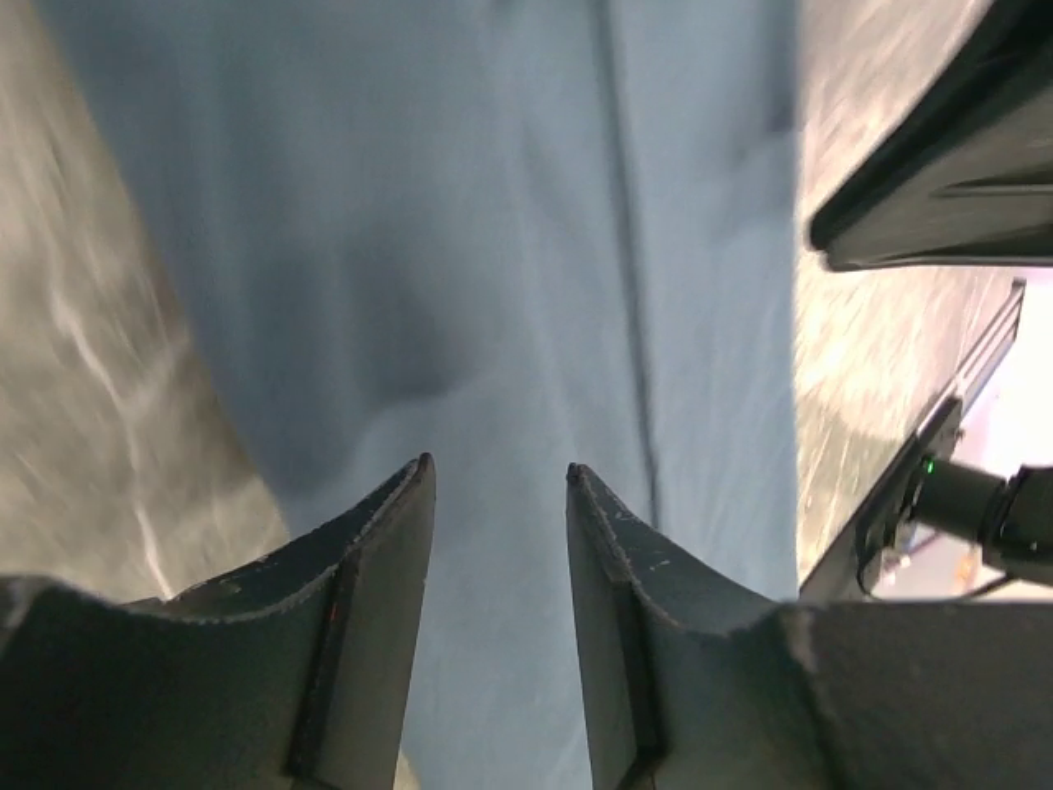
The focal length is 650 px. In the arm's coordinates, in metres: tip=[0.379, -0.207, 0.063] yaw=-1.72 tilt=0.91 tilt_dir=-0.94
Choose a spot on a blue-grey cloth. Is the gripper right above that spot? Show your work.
Blue-grey cloth: at (481, 234)
Spot straight below the gripper: (391, 424)
Offset right in the picture ≈ 0.031 m
Offset up in the picture ≈ 0.052 m
Picture right, in the arm's axes = (cos(yaw), sin(yaw)) = (cos(-1.72), sin(-1.72)) = (-0.149, -0.989)
Picture up, in the arm's axes = (-sin(yaw), cos(yaw)) = (0.989, -0.149)
Move = offset right × picture right + offset up × picture up = 0.031 × (-0.149, -0.989) + 0.052 × (0.989, -0.149) = (0.047, -0.038) m
Goal = tip + move = (0.379, -0.207) + (0.047, -0.038) = (0.426, -0.245) m
Length of the move = √(0.047² + (-0.038)²) = 0.060 m
Lined up (within 0.02 m)? 0.060 ≥ 0.02, so no
